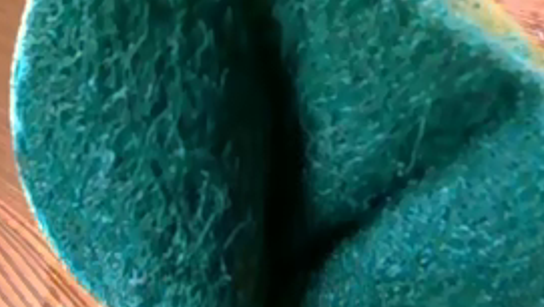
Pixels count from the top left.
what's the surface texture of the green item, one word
fuzzy
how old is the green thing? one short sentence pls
Can't tell its age from a photo.
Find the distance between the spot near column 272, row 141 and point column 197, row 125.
0.8 centimeters.
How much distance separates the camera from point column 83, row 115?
6.7 centimeters.
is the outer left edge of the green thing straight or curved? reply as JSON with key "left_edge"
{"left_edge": "curved"}
